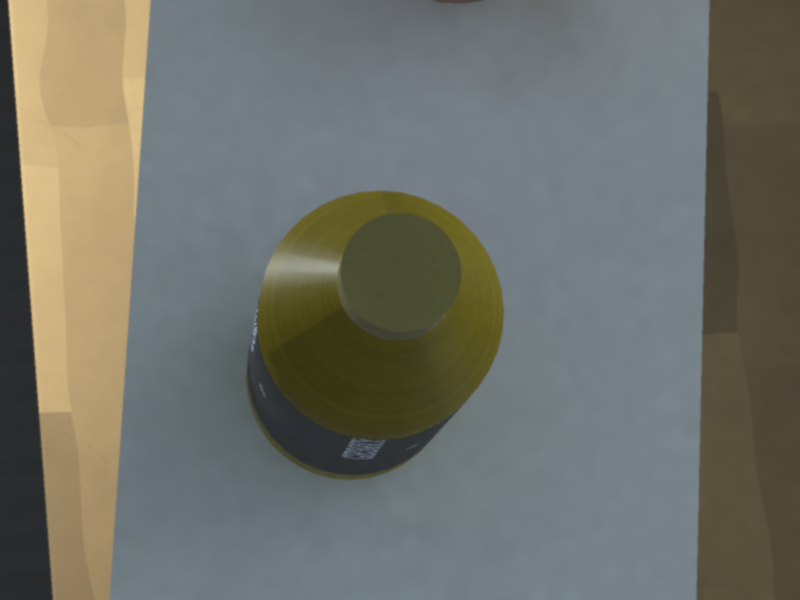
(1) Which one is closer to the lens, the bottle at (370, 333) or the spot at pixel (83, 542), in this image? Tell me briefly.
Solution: It looks like the bottle at (370, 333) is nearer.
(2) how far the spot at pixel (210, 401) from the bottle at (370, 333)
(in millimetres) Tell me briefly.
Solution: It comes to 170 millimeters.
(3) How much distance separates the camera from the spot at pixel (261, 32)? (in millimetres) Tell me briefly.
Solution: Around 759 millimeters.
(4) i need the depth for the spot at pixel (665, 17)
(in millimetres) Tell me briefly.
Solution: Close to 773 millimeters.
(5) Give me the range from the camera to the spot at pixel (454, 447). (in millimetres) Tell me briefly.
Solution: Roughly 740 millimeters.
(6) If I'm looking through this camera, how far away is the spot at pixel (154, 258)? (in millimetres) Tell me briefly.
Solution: It's 742 millimeters away.
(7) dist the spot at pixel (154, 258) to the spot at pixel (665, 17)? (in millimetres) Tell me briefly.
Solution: Roughly 190 millimeters.
